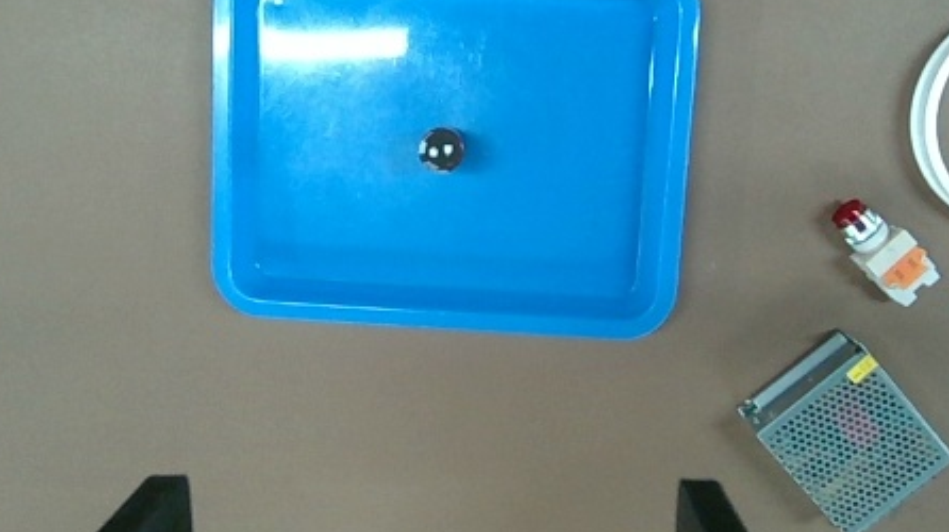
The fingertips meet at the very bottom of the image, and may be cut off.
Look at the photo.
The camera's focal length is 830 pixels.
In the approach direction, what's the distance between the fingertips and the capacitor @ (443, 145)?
39.6 cm
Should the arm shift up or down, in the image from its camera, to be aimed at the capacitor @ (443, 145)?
up
